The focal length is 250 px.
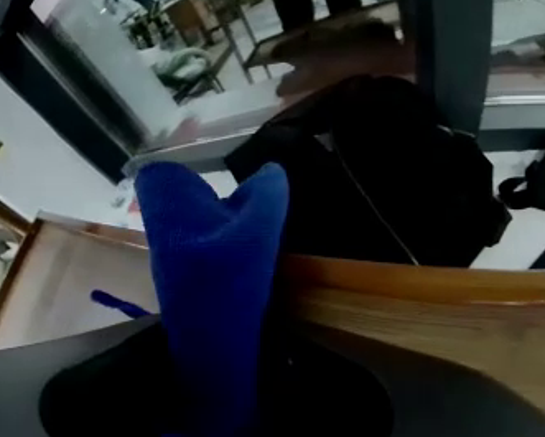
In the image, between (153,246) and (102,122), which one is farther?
(102,122)

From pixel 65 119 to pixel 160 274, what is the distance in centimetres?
80.3

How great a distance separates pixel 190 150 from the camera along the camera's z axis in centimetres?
65.0

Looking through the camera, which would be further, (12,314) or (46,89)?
(46,89)

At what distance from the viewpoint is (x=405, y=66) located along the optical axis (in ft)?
1.36

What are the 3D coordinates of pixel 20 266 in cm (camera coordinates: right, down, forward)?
(-35.4, 8.0, 24.3)

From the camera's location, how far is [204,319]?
0.07 meters

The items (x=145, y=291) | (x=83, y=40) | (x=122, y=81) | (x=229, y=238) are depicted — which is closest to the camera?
(x=229, y=238)

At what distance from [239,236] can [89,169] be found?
0.84m

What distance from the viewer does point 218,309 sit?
7.1 cm

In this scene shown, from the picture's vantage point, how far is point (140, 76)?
0.79 meters

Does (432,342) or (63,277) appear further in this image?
(63,277)

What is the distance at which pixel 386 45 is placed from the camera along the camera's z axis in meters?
0.43

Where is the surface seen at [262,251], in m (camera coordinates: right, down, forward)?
(-0.003, 0.010, 0.076)

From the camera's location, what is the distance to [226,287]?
0.07 metres

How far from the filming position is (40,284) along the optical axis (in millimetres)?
204

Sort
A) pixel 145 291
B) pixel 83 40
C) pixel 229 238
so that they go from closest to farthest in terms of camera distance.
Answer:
pixel 229 238 → pixel 145 291 → pixel 83 40

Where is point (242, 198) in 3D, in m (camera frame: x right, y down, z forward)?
(-0.010, -0.007, 0.086)

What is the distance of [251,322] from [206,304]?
1.5 centimetres

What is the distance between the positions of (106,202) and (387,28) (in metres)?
0.92

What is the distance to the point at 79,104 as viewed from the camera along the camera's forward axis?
1.885 ft

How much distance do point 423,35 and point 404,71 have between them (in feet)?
0.47

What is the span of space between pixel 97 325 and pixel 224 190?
0.45 metres
